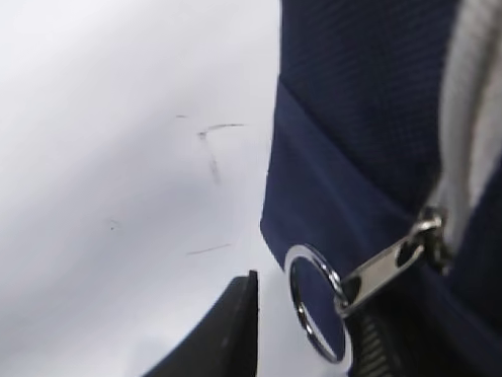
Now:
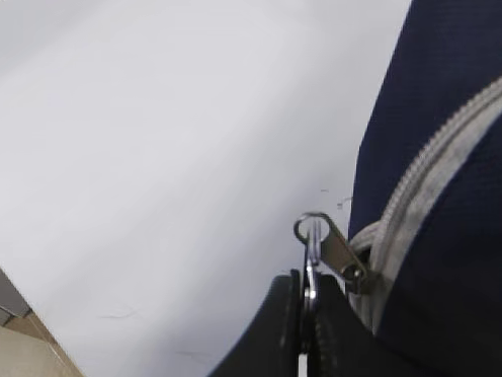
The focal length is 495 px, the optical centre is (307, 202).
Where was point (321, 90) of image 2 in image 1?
[182, 1]
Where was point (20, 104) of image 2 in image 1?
out of view
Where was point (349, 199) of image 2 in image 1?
[216, 127]
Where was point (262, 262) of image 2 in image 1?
[81, 214]
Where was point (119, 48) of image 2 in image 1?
out of view
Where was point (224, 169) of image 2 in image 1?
[33, 91]
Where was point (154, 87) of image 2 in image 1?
out of view
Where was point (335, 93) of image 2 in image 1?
[201, 4]
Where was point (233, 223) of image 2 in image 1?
[39, 161]
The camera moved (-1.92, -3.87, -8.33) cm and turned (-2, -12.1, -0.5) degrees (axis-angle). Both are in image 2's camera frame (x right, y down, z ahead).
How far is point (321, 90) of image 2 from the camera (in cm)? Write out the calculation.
In image 1: (182, 1)
Lens distortion: small
With the camera's turn undone = (182, 1) rotated by (2, 12.1, 0.5) degrees = (290, -14)
Disparity in y = -14 - 90 = -104 px
Pixels from centre = -14 - 202 = -216 px
Depth = (focal length * move down - pixels from centre * move ahead) / disparity = (495 * (-3.87) - (-216) * (-8.33)) / (-104) = (-1915.65 - 1799.28) / (-104) = -3714.93 / (-104) = 35.7 cm
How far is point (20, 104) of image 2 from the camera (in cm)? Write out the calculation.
In image 1: out of view, so can't triangulate
Depth: about 40.0 cm
